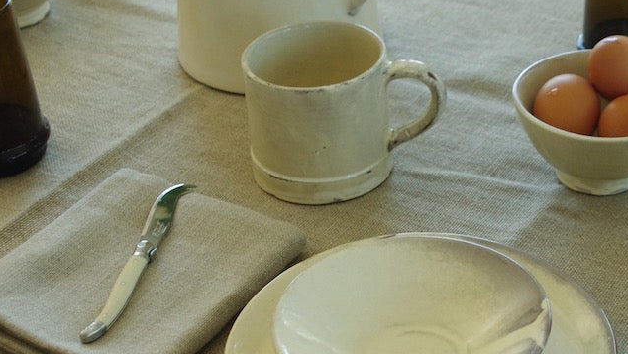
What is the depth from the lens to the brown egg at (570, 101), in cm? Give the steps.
Edge pixels: (532, 106), (600, 106)
Actual size parallel to the image plane ≈ 4.5 cm
Apparent size = 600 - 532 = 68 px
Focal length ≈ 1210 px
Distance = focal length · actual size / apparent size = 1210 · 4.5 / 68 = 80.1 cm
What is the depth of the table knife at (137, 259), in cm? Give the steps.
Edge pixels: (181, 183), (90, 343)
Actual size parallel to the image plane ≈ 11.0 cm
Apparent size = √((181 - 90)² + (343 - 183)²) = 184 px
Distance = focal length · actual size / apparent size = 1210 · 11.0 / 184 = 72.3 cm
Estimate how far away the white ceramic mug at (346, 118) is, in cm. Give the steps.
Edge pixels: (245, 103), (444, 103)
Actual size parallel to the image plane ≈ 13.2 cm
Apparent size = 444 - 245 = 199 px
Distance = focal length · actual size / apparent size = 1210 · 13.2 / 199 = 80.3 cm
